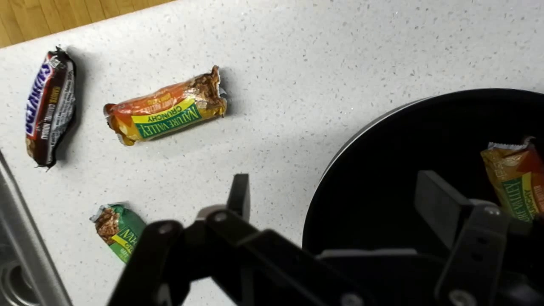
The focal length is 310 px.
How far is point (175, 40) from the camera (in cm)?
30.0
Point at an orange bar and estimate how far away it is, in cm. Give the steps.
Position in the image: (168, 106)
Opposite edges: (160, 88), (176, 131)
Span in pixels = sqrt((176 - 160)^2 + (131 - 88)^2) = 46 px
True span: about 4.2 cm
Distance = focal length * true span / span in pixels = 310 * 4.2 / 46 = 28.3 cm
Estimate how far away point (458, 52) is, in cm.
27.9
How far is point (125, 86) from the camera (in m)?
0.317
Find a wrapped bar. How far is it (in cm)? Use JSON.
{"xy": [513, 176], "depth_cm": 27.6}
